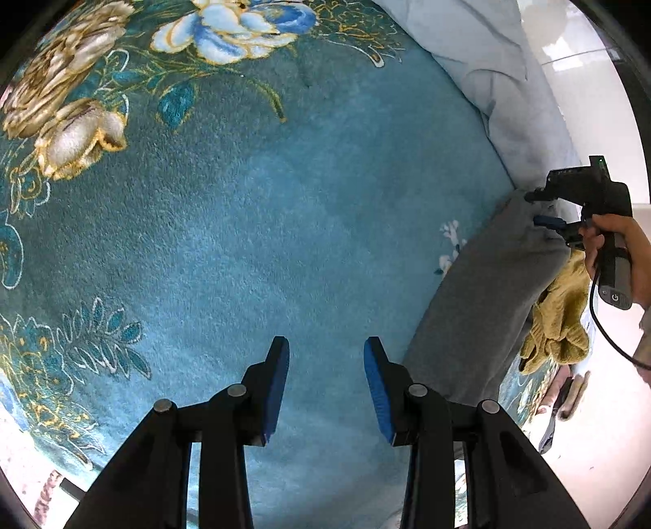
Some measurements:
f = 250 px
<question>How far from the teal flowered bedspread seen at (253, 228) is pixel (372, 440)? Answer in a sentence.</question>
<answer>The real-world distance between pixel (372, 440) and the teal flowered bedspread seen at (253, 228) is approximately 240 mm.</answer>
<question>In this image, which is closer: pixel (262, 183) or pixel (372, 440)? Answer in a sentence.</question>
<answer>Between pixel (262, 183) and pixel (372, 440), the lens is nearest to pixel (262, 183).</answer>
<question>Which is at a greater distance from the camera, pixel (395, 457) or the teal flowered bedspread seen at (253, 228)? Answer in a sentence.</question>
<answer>Of the two, pixel (395, 457) and the teal flowered bedspread seen at (253, 228), the farther is pixel (395, 457).</answer>
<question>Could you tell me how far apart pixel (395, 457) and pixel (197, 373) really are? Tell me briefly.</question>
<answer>Straight-line distance, pixel (395, 457) to pixel (197, 373): 255 mm.</answer>
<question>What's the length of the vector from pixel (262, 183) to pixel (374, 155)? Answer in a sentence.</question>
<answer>A string stretched from pixel (262, 183) to pixel (374, 155) would measure 102 mm.</answer>
